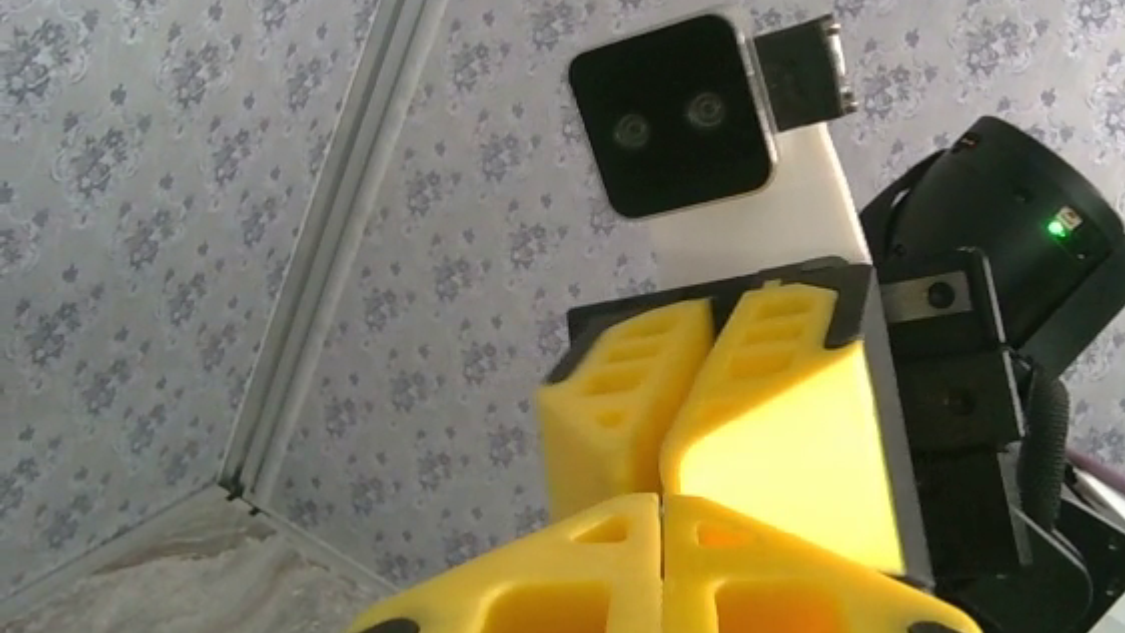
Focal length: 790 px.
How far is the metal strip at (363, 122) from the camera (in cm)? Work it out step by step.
Physical span ≈ 5.2 cm
Edge pixels: (343, 115), (397, 135)
Span in pixels = √((397 − 343)² + (135 − 115)²) = 58 px
Distance = focal length × physical span / span in pixels = 790 × 5.2 / 58 = 70.8 cm
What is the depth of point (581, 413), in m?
0.119
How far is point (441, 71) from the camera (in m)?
0.736
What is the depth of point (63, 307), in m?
0.532
